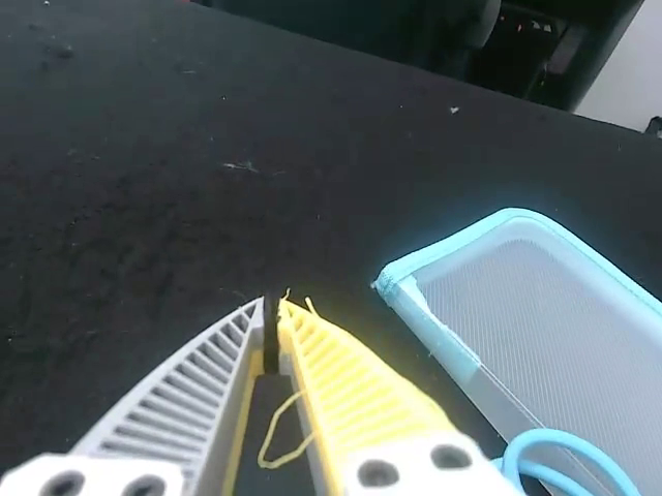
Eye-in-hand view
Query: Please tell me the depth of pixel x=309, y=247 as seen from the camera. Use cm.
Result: about 27 centimetres
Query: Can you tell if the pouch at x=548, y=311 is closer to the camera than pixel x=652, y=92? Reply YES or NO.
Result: YES
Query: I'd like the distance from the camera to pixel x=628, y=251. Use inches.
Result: about 12 inches
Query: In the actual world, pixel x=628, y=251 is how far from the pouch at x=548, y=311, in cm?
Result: about 9 centimetres
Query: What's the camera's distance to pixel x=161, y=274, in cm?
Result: about 25 centimetres
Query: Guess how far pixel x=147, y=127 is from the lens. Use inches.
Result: about 13 inches
